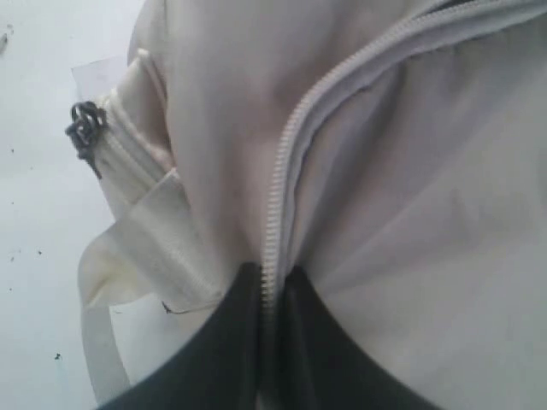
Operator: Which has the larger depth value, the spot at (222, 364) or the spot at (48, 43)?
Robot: the spot at (48, 43)
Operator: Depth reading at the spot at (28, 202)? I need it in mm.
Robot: 259 mm
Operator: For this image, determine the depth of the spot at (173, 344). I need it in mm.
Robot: 243 mm
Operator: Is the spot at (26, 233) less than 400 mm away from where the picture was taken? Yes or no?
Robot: yes
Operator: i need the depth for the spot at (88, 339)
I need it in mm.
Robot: 242 mm
